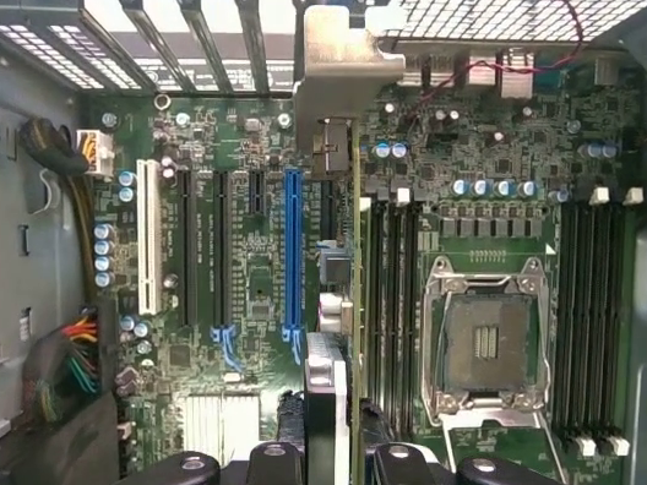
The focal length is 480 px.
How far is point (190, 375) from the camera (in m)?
0.286
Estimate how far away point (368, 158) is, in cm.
28.1
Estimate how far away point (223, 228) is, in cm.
28.1
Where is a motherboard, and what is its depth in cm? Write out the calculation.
Position in the image: (496, 205)
Edges: (97, 279), (629, 287)
Apparent span = √((629 − 97)² + (287 − 279)²) = 532 px
Actual span ≈ 31.6 cm
Distance = focal length × actual span / apparent span = 480 × 31.6 / 532 = 28.5 cm
